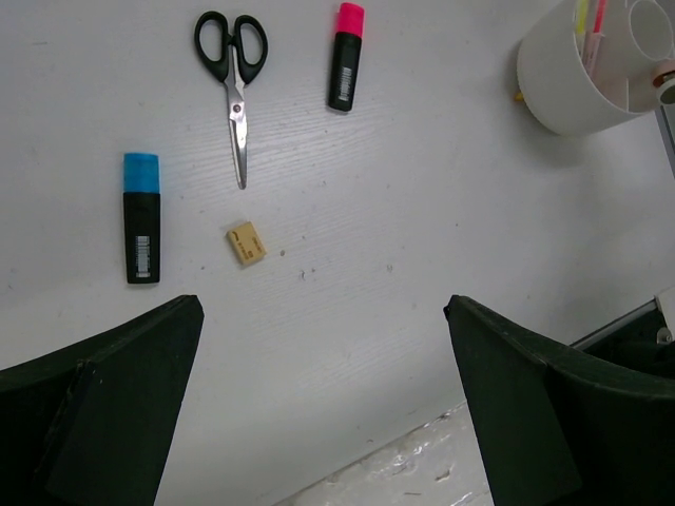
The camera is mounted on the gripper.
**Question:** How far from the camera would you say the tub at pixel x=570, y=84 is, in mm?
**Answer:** 412 mm

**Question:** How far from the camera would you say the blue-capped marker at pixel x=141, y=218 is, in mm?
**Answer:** 324 mm

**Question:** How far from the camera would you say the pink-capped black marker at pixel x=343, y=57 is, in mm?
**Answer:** 395 mm

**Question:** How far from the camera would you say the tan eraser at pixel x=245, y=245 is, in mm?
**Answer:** 354 mm

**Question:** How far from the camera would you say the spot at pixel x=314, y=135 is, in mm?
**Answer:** 395 mm

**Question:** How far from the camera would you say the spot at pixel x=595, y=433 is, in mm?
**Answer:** 65 mm

